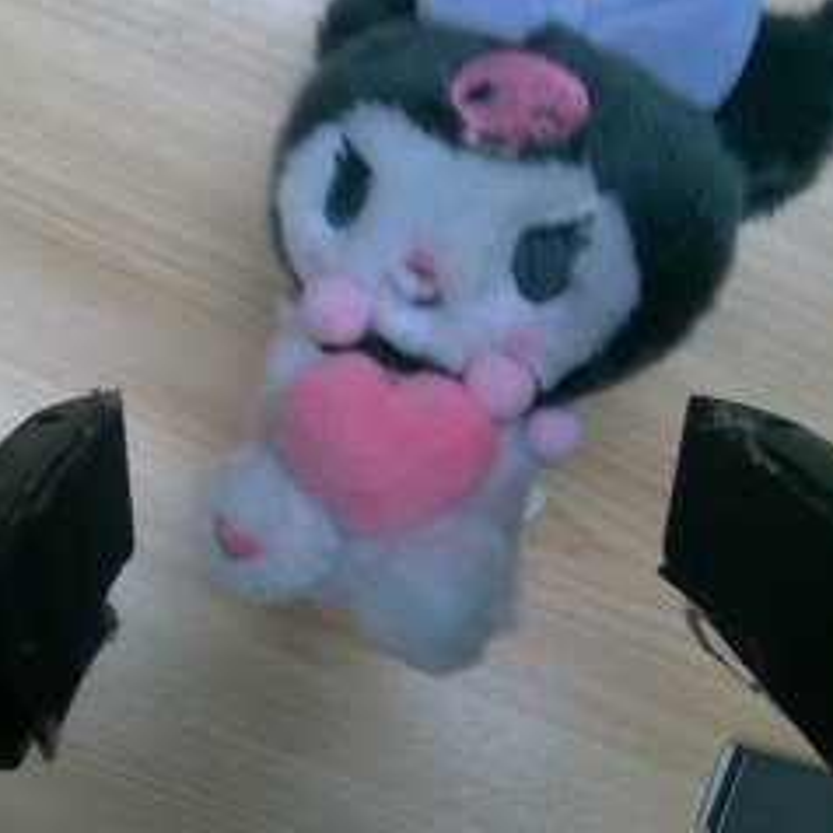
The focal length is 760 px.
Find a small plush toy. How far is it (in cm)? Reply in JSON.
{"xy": [540, 141], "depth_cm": 10.3}
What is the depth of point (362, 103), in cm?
11.0
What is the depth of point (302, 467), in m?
0.108
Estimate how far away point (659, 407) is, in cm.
16.0
